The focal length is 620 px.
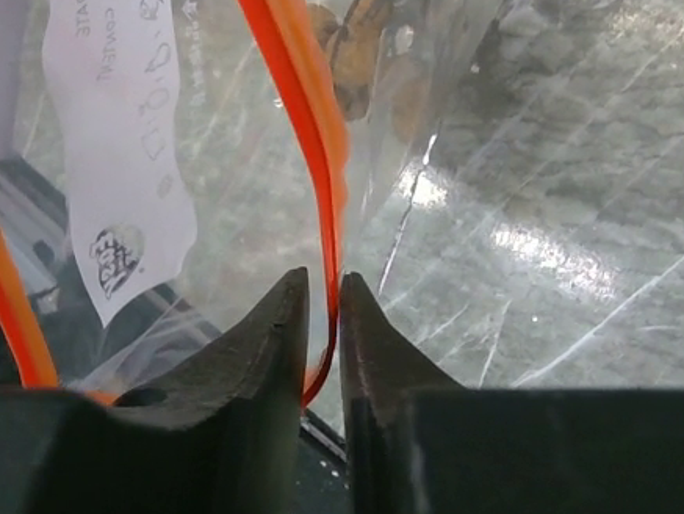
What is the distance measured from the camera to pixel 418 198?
0.360m

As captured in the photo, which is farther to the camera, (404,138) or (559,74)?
(404,138)

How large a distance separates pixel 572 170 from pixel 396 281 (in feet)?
0.411

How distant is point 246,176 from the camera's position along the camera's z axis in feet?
1.473

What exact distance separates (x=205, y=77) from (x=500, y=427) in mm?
466

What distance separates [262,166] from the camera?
0.437 meters

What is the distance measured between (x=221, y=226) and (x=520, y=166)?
243mm

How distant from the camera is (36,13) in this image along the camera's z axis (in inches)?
24.23

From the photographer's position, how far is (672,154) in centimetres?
27.3

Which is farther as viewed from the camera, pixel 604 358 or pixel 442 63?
pixel 442 63

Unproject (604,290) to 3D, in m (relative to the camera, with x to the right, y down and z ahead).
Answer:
(0.129, 0.016, 0.302)

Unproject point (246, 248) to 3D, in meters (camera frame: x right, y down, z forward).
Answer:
(-0.071, -0.007, 0.460)

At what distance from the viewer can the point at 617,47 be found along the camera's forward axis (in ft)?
0.917

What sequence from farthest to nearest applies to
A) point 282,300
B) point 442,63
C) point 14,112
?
point 14,112 > point 442,63 > point 282,300

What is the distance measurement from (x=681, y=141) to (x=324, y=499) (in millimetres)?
318

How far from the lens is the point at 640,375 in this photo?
0.976 feet

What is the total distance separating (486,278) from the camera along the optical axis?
34.1 cm

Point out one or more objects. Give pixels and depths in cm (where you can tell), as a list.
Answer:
- matt white paper label (121, 88)
- food (363, 36)
- table (645, 229): 28.5 cm
